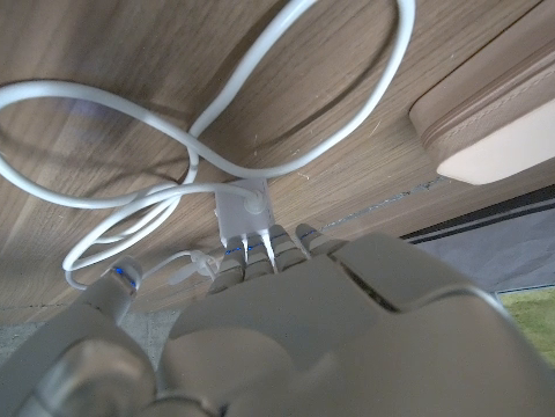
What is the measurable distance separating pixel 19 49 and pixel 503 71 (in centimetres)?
18.5

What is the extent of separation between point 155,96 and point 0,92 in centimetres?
4.9

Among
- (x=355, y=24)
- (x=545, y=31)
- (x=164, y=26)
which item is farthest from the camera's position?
(x=545, y=31)

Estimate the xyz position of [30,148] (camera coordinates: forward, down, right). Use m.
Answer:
(0.102, -0.024, -0.108)

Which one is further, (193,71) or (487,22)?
(487,22)

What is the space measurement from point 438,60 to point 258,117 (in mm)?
86

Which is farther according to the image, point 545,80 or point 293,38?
point 545,80

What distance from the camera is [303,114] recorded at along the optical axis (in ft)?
0.43

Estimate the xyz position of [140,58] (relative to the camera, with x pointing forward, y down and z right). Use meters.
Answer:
(0.085, -0.047, -0.047)

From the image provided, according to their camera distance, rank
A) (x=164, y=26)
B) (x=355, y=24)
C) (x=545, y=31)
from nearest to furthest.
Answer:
(x=164, y=26), (x=355, y=24), (x=545, y=31)

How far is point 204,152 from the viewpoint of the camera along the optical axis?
0.377ft

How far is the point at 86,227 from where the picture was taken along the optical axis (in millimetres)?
169

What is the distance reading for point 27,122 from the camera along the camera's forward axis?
0.299 ft

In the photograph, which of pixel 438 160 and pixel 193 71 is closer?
pixel 193 71

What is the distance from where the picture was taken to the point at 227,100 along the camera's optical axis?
3.84 inches

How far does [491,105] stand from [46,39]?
0.17m

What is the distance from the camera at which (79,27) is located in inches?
2.83

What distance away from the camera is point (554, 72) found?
4.66 inches

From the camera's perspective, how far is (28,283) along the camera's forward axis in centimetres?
23.8

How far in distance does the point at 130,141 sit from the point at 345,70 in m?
0.10

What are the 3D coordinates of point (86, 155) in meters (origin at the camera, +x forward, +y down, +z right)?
(0.114, -0.023, -0.092)

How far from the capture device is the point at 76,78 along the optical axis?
83mm

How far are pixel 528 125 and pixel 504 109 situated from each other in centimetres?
1.3
